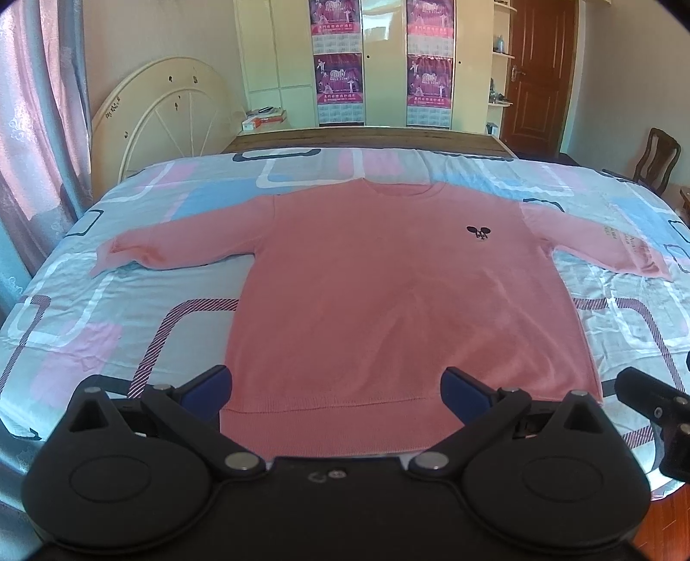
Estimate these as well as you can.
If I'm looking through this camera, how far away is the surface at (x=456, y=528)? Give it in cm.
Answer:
Maybe 4.1 cm.
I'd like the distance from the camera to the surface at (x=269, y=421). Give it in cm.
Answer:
The surface at (x=269, y=421) sits about 32.0 cm away.
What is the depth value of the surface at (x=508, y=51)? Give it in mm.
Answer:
2127 mm or so.
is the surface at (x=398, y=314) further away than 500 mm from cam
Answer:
No
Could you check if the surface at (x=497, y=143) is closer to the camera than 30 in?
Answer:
No
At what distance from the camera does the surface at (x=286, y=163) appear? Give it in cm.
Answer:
77.7 cm or so.
